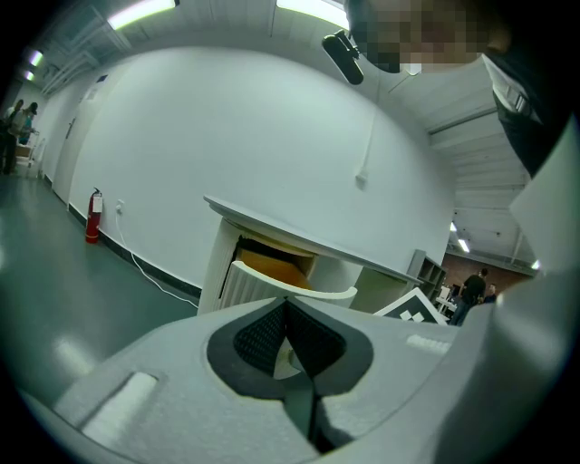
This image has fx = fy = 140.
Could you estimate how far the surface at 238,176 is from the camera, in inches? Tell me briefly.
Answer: The distance from the camera to the surface at 238,176 is 31.7 in.
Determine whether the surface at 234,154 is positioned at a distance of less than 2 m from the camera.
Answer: yes
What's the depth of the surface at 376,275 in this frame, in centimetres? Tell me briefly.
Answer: Relative to the camera, the surface at 376,275 sits at a depth of 64.1 cm.
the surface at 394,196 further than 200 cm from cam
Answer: no
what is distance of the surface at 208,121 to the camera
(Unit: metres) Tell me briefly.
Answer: Looking through the camera, the surface at 208,121 is about 0.717 m away.
